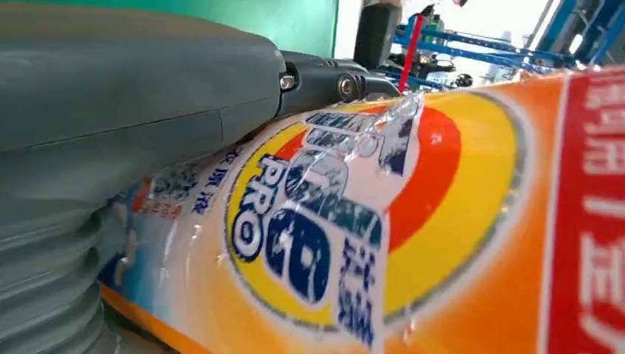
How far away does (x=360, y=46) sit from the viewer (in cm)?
114.6

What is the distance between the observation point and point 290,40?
0.640m

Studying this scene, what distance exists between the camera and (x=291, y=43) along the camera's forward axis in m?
0.645

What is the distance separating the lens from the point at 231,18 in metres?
0.451
